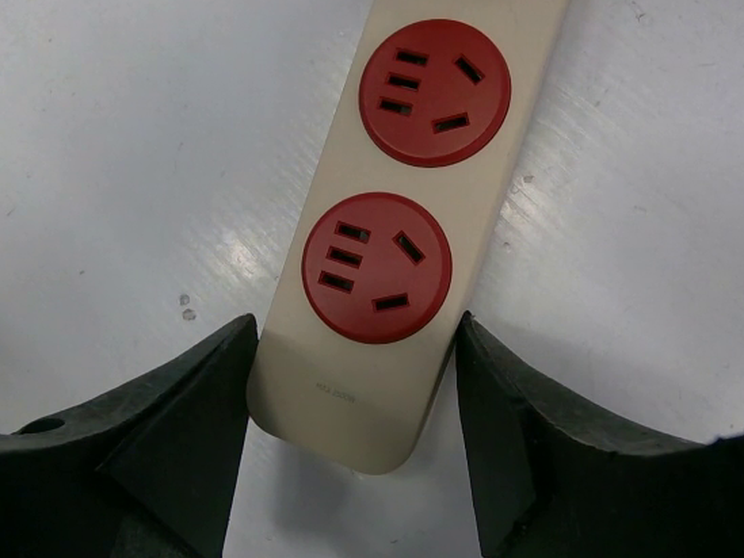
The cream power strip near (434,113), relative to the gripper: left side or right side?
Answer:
right
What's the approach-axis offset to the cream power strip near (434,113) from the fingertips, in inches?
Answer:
1.0 in
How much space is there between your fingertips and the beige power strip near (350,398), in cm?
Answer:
2.6 cm
